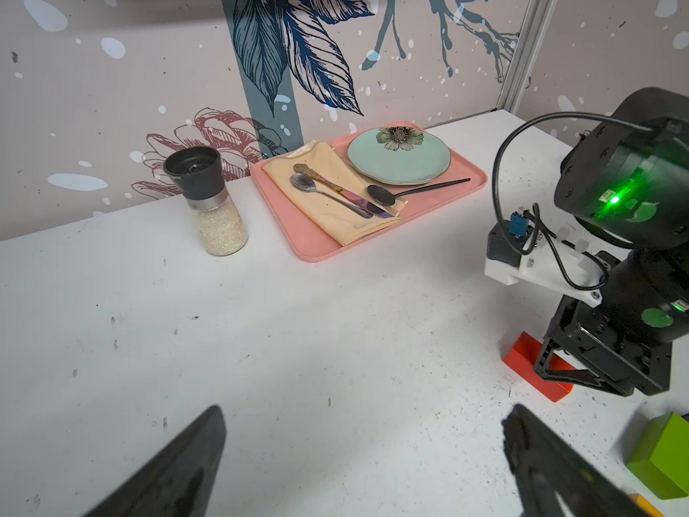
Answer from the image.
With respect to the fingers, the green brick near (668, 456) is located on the right.
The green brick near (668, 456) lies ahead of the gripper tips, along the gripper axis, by 8.3 centimeters.
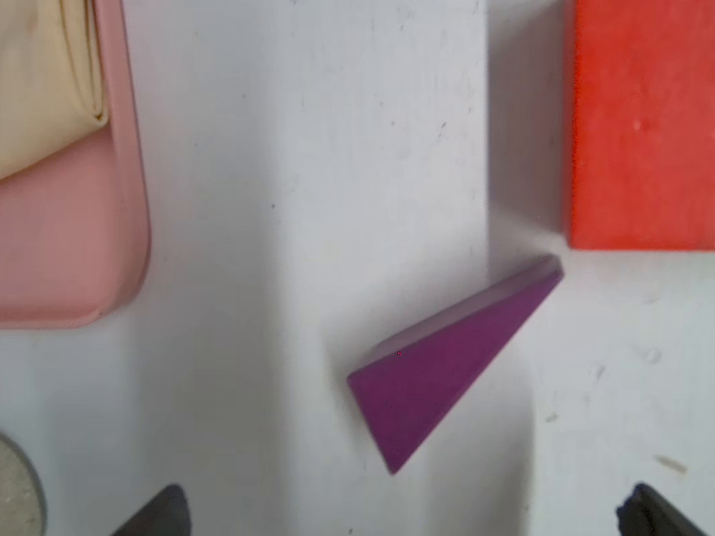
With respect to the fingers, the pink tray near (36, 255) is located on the left.
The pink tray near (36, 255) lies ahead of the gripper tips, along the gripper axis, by 9.2 centimeters.
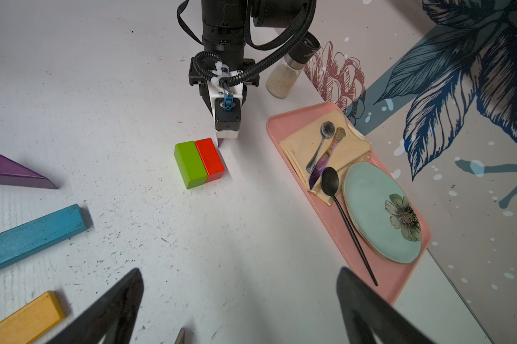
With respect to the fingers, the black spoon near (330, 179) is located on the right.
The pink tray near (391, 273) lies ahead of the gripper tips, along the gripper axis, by 18.8 centimeters.
